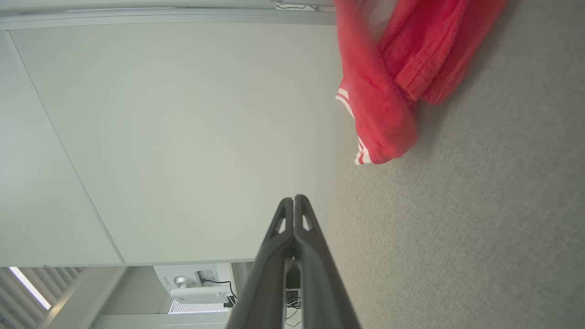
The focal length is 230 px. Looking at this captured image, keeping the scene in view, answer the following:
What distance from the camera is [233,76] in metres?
0.684

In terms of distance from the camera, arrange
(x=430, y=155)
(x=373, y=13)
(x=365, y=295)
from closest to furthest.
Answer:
1. (x=373, y=13)
2. (x=430, y=155)
3. (x=365, y=295)

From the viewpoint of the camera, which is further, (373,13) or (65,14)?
(65,14)

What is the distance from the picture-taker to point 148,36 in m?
0.599

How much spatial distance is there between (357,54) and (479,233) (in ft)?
0.472

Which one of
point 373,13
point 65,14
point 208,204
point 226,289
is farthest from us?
point 226,289

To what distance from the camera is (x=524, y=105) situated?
0.116 m

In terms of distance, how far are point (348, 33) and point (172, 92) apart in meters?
0.679

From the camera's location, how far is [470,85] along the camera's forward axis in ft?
0.478

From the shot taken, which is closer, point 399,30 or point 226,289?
point 399,30

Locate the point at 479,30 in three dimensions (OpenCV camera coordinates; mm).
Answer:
(106, -86, 121)

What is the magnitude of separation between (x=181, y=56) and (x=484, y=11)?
0.731 m

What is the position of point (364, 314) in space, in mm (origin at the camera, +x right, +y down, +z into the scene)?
(103, 185, 315)

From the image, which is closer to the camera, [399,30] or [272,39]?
[399,30]

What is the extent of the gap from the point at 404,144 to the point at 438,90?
42 mm

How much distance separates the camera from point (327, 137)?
0.804 meters

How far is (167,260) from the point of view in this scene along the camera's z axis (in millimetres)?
1006

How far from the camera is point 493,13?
0.116 meters

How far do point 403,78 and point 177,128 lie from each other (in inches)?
28.89

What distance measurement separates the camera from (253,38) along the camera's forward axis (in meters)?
0.645

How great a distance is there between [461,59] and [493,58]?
0.020 metres

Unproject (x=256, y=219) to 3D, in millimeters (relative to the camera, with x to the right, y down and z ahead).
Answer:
(-153, 156, 965)

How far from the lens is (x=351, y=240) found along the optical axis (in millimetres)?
360
